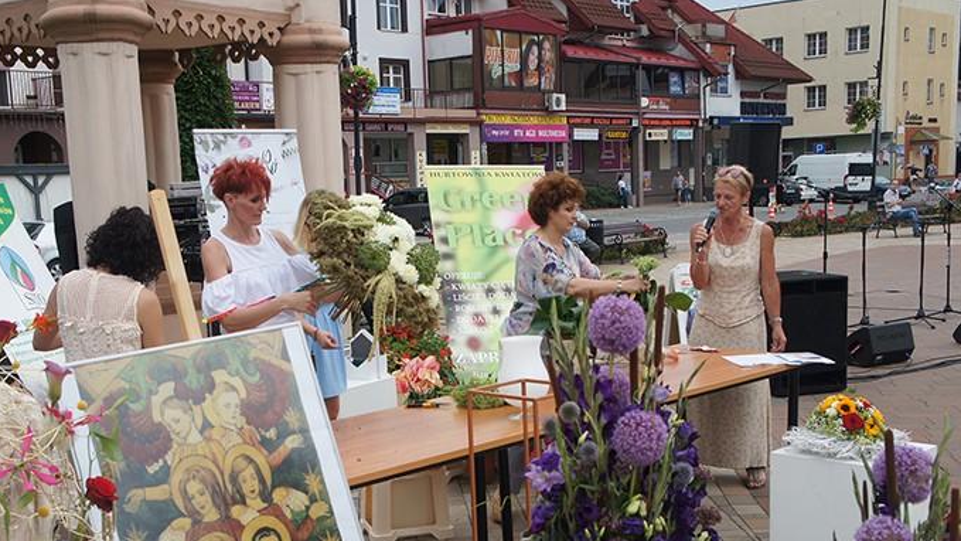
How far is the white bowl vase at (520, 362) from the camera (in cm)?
405.9
